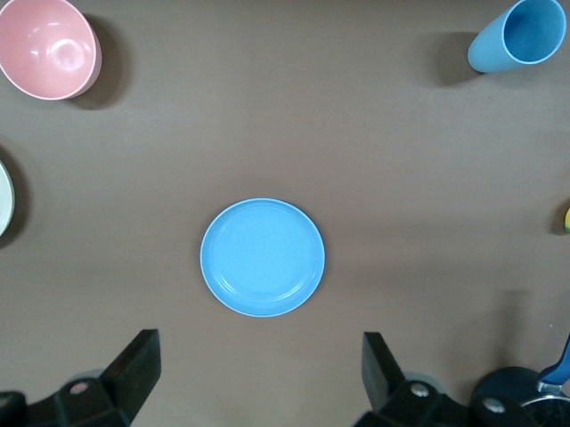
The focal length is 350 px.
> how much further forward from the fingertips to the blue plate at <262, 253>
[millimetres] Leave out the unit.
400
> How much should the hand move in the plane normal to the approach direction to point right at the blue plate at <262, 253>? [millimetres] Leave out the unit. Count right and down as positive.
[-26, 51]
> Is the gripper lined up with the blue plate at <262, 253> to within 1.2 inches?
no
